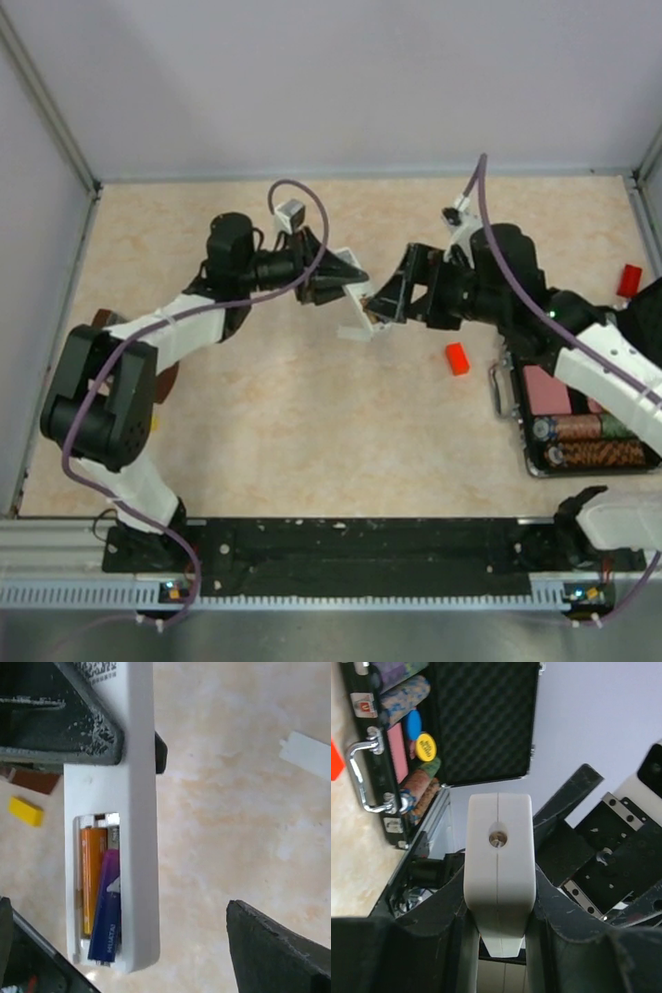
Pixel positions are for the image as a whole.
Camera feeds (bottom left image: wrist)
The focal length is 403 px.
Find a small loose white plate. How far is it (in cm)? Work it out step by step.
Pixel: (318, 757)
Edge pixels: (310, 772), (325, 743)
Span in pixels = √((325 − 310)² + (772 − 743)²) = 33 px
True span ≈ 2.5 cm
Distance = focal length × true span / span in pixels = 403 × 2.5 / 33 = 30.5 cm
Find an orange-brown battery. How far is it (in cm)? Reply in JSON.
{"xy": [91, 878], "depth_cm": 16.0}
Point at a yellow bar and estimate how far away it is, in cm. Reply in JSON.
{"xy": [26, 812], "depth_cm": 58.3}
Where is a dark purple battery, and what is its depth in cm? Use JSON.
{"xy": [108, 909], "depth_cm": 15.1}
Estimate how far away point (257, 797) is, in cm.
35.9
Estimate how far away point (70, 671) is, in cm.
15.7
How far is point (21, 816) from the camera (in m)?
0.59
